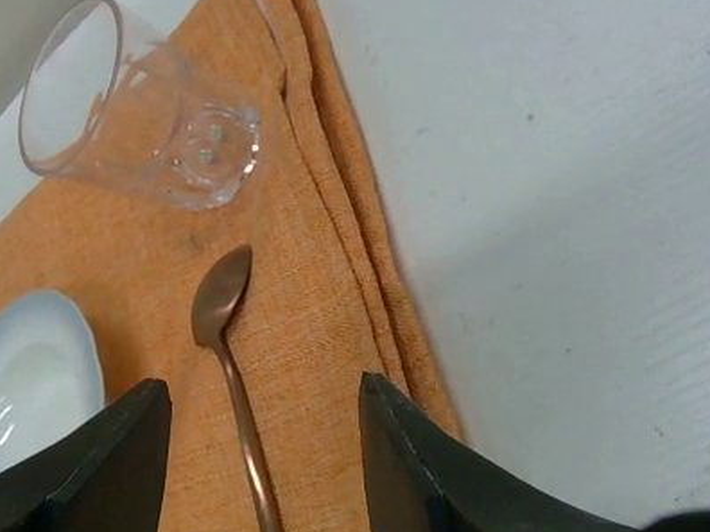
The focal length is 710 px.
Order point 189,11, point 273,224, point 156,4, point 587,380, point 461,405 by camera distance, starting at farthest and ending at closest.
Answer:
point 156,4
point 189,11
point 273,224
point 461,405
point 587,380

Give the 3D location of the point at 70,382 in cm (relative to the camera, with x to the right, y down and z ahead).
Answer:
(-15.8, 6.5, 37.9)

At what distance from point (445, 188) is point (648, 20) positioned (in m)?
0.09

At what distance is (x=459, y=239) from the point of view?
0.885 ft

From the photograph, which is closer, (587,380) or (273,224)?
(587,380)

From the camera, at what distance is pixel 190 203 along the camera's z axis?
34.7 cm

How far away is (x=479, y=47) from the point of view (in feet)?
0.95

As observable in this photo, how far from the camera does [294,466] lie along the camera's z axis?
0.27 m

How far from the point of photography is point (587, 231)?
9.50 inches

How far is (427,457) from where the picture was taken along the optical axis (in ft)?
0.32

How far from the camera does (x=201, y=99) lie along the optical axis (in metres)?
0.31

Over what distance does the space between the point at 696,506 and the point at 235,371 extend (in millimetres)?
177

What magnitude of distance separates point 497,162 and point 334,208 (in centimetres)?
6.5

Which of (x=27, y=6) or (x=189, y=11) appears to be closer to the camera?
(x=189, y=11)

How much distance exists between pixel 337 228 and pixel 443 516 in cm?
21.2

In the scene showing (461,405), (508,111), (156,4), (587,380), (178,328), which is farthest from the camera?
(156,4)

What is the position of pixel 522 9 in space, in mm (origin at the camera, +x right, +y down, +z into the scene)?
(64, -98, 283)

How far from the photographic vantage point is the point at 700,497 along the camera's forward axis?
0.20 m

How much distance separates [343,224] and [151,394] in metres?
0.16

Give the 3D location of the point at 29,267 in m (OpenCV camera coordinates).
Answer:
(-0.218, 0.001, 0.456)

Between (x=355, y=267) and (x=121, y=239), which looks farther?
(x=121, y=239)

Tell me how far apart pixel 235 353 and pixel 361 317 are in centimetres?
6.7

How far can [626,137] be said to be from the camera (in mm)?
243
